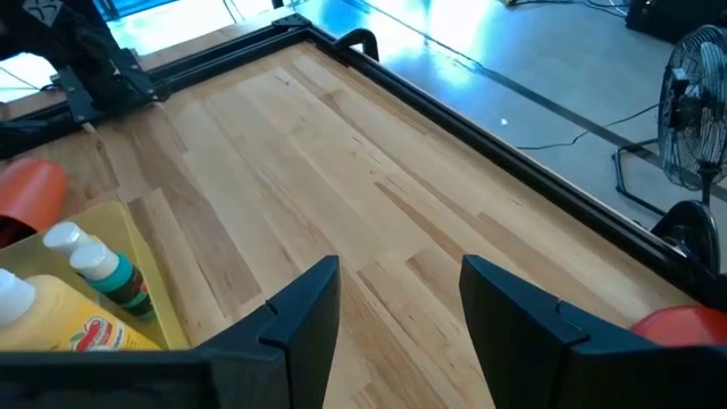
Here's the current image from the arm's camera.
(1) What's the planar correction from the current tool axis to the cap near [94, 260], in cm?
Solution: Left 23.6 cm / down 9.1 cm
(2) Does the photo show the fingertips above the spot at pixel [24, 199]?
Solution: No
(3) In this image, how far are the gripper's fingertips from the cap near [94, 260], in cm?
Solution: About 30.1 cm
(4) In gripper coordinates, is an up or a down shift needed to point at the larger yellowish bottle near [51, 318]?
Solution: Down
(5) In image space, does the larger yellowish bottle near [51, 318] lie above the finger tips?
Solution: No
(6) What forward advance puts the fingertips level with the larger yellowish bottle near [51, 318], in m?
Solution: About 0.092 m
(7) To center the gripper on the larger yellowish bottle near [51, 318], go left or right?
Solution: Left
